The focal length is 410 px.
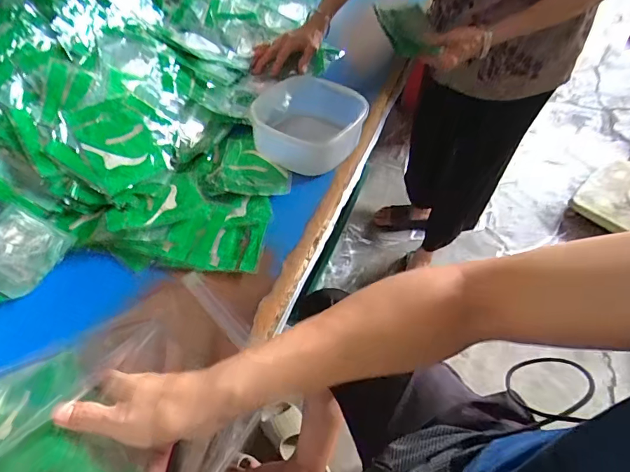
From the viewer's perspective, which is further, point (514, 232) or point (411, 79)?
point (514, 232)

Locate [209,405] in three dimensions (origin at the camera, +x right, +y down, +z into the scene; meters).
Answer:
(-0.083, 0.131, 0.310)

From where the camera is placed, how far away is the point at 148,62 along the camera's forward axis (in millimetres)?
661

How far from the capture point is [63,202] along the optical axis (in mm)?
544

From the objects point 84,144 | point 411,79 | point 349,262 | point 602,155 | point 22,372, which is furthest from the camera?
point 602,155

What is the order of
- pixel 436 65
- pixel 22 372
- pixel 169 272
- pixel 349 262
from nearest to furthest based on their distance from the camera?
1. pixel 22 372
2. pixel 169 272
3. pixel 436 65
4. pixel 349 262

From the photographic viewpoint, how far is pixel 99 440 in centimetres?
32.1

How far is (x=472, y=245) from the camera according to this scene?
1.411 m

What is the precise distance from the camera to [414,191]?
53.95 inches

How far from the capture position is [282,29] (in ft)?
3.156

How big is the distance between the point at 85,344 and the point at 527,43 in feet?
2.888

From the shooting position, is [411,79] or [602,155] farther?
[602,155]

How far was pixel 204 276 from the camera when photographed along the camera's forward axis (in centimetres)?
48.8

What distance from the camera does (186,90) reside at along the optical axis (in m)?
0.676

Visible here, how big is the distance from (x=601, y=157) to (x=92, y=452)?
1923mm

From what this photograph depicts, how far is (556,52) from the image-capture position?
0.820 m

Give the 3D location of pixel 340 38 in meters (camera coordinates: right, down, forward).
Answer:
(0.063, -0.538, 1.115)

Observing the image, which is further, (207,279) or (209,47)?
(209,47)

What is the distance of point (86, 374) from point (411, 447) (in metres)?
0.387

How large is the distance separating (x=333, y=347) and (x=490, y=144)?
1005 mm

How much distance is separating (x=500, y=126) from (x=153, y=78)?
34.16 inches

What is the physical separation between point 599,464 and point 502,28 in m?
0.668

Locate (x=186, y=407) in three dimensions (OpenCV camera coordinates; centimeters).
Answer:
(-10.1, 13.2, 30.7)
